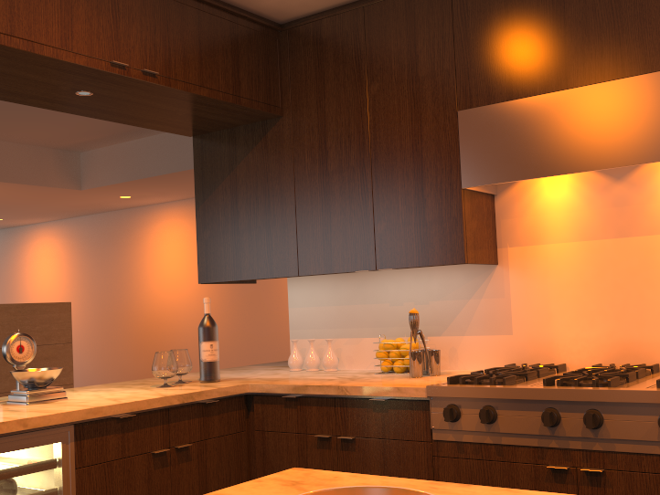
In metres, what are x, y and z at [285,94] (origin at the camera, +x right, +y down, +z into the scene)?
(-0.21, -0.72, 3.85)

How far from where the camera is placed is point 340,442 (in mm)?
3179

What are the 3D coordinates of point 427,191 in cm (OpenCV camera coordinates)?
(41, -23, 337)

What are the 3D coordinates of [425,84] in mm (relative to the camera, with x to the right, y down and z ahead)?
(400, -681, 3395)

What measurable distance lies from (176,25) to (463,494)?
259 cm

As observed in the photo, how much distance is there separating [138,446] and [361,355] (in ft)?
4.18

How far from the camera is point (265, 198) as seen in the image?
3911 mm

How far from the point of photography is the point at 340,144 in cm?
365

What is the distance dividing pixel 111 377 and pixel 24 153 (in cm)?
347

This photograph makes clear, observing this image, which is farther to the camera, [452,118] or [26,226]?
[26,226]

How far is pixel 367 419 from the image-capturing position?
122 inches

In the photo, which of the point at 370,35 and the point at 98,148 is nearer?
the point at 370,35

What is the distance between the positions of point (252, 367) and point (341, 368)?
2.08 ft

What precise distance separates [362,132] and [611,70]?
110 cm

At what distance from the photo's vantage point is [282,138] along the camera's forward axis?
386 cm

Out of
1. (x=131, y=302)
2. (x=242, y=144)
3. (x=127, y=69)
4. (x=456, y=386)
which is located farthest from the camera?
(x=131, y=302)

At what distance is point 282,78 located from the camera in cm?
387

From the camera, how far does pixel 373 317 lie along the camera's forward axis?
12.7 feet

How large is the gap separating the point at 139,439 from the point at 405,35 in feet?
6.45

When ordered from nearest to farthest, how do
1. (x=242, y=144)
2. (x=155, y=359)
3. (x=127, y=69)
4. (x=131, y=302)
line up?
(x=127, y=69) < (x=155, y=359) < (x=242, y=144) < (x=131, y=302)

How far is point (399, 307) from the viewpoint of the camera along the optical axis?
3.80 meters

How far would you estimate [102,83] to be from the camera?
3.21 meters

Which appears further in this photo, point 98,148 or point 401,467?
point 98,148
